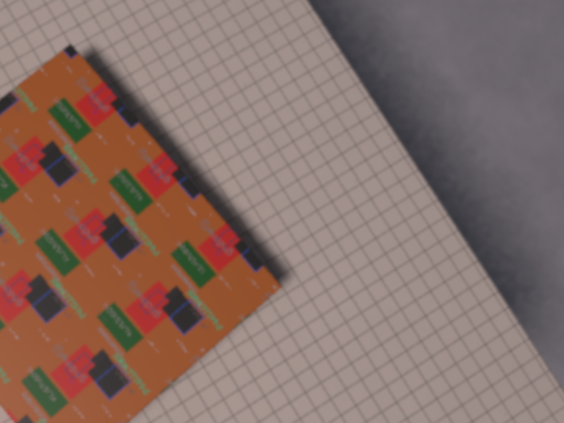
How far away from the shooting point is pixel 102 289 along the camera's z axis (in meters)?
0.690

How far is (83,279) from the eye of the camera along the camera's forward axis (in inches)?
27.09

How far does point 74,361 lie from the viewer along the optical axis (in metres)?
0.679

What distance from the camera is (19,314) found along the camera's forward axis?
0.677 m

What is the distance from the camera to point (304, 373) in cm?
76.8

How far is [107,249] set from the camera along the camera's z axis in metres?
0.694
